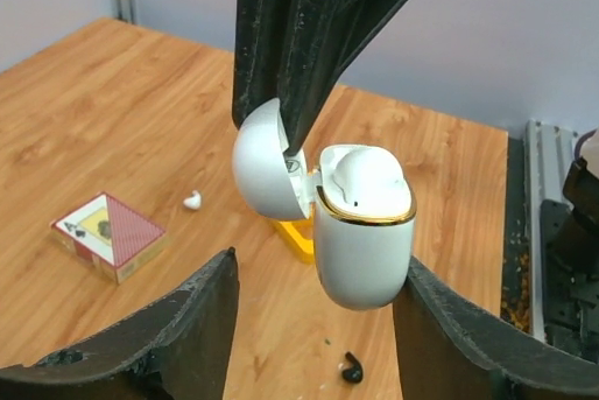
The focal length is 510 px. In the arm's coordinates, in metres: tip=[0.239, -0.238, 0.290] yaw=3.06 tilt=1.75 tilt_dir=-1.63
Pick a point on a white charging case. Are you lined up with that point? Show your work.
White charging case: at (364, 250)
Where the gripper would land if lowered vertically: (315, 260)
Gap right in the picture ≈ 0.008 m
Gap up in the picture ≈ -0.023 m
Picture right, in the arm's axes = (cos(yaw), sin(yaw)) = (cos(3.06), sin(3.06)) = (-0.997, 0.082)
Picture up, in the arm's axes = (-sin(yaw), cos(yaw)) = (-0.082, -0.997)
Move = gap right × picture right + gap up × picture up = 0.008 × (-0.997, 0.082) + (-0.023) × (-0.082, -0.997) = (-0.006, 0.024) m
Goal = tip + move = (0.239, -0.238) + (-0.006, 0.024) = (0.233, -0.214) m
Length of the move = √((-0.006)² + 0.024²) = 0.025 m
Lined up (within 0.02 m)? 0.025 ≥ 0.02, so no
